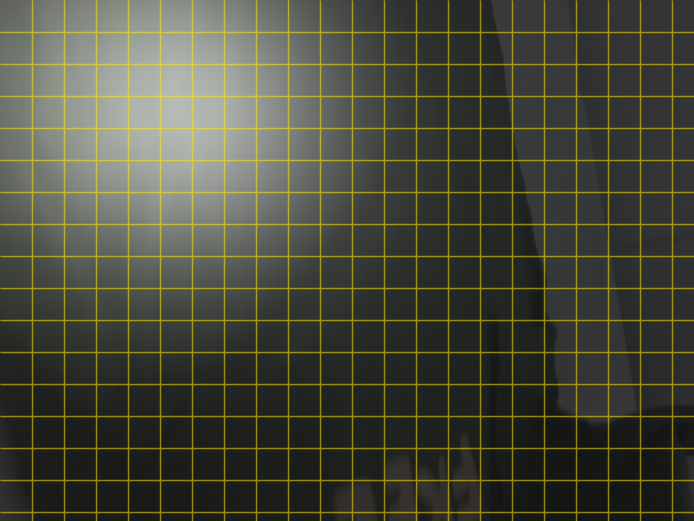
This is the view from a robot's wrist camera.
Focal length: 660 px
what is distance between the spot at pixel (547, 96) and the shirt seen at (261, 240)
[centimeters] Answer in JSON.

{"answer_cm": 50.8}

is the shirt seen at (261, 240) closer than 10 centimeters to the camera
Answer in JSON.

{"answer": false}

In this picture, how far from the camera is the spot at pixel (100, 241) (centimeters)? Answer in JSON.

{"answer_cm": 20.7}

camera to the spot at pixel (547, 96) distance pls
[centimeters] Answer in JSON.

{"answer_cm": 68.3}

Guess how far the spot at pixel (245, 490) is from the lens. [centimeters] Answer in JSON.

{"answer_cm": 23.2}

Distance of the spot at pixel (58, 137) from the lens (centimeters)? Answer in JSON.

{"answer_cm": 20.1}

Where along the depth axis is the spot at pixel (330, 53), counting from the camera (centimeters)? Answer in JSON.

{"answer_cm": 33.4}

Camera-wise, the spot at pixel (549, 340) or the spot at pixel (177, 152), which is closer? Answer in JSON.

{"answer": "spot at pixel (177, 152)"}

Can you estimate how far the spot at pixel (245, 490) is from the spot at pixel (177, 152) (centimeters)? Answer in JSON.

{"answer_cm": 12.2}

